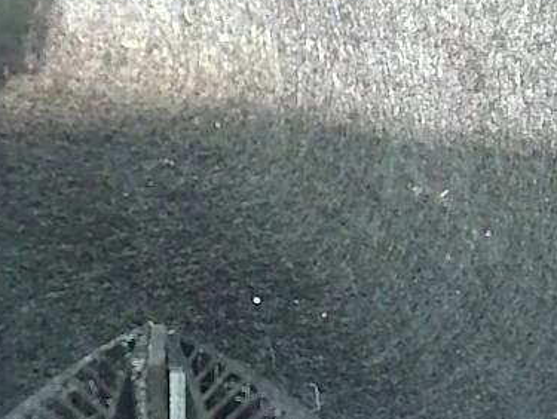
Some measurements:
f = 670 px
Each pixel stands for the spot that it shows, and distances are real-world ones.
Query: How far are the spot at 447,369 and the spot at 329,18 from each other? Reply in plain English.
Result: The distance of the spot at 447,369 from the spot at 329,18 is about 0.070 m.
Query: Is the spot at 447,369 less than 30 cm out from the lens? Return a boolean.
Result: True
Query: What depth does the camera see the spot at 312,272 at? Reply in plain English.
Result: The camera sees the spot at 312,272 at a depth of 0.126 m.
